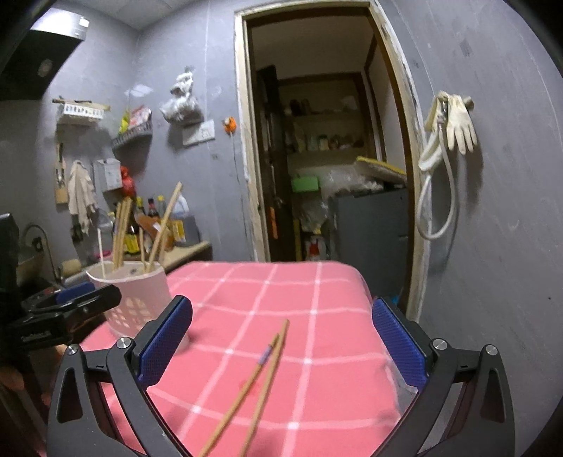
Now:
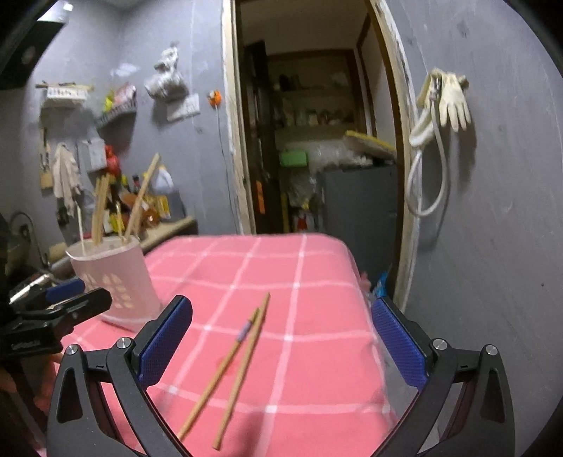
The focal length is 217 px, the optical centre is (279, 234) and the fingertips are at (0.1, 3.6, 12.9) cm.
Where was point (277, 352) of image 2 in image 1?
[297, 374]
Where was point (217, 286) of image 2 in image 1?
[236, 312]
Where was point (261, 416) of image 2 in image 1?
[283, 432]
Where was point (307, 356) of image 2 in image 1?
[325, 378]
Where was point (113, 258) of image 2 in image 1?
[136, 283]
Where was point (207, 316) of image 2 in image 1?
[228, 341]
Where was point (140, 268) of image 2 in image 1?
[164, 294]
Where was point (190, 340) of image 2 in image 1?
[212, 362]
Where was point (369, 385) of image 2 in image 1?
[383, 403]
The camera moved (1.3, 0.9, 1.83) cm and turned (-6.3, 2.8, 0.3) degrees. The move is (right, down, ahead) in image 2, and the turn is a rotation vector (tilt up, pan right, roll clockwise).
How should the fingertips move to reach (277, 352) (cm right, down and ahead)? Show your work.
Match in image 1: (297, 374)
Lens distortion: too large to triangulate
Depth ≈ 21.7 cm
Right of the camera ≈ -0.2 cm
Down from the camera ≈ 13.2 cm
Offset = (right, down, depth) − fingertips = (-0.2, 13.2, 21.7) − (0.1, 3.6, 12.9) = (-0.3, 9.6, 8.8) cm
Between the fingers? no
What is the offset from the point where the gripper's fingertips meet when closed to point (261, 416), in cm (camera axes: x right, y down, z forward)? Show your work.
Match in image 1: (283, 432)
Lens distortion: too large to triangulate
Depth ≈ 13.7 cm
Right of the camera ≈ -1.6 cm
Down from the camera ≈ 15.7 cm
Offset = (right, down, depth) − fingertips = (-1.6, 15.7, 13.7) − (0.1, 3.6, 12.9) = (-1.7, 12.1, 0.8) cm
Between the fingers? no
